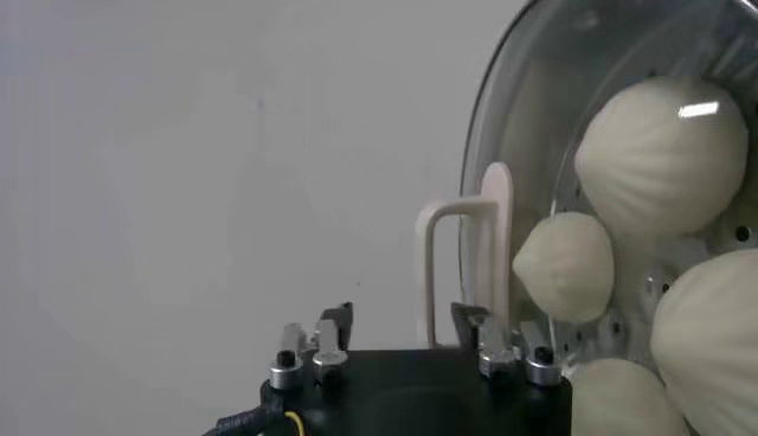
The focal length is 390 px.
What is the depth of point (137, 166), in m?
0.502
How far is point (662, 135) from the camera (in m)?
0.164
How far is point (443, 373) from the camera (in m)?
0.153
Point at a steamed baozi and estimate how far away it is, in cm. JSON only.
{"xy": [704, 342], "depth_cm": 12.4}
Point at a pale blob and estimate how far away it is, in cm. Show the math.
Pixel: (564, 257)
Edges: (563, 213), (563, 320)
Apparent size = 320 − 213 = 107 px
Physical size ≈ 7.3 cm
Depth = focal length × physical size ÷ apparent size = 390 × 7.3 ÷ 107 = 26.6 cm
